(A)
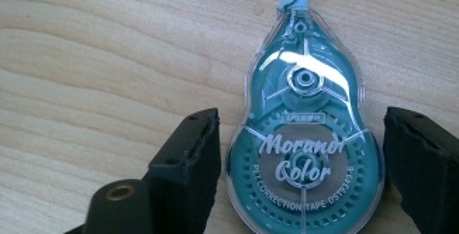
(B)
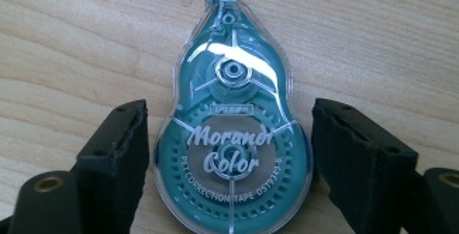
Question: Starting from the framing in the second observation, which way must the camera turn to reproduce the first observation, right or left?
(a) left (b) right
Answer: a

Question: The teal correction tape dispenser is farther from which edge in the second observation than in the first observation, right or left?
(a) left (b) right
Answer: b

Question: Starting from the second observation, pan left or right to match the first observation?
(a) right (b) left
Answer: b

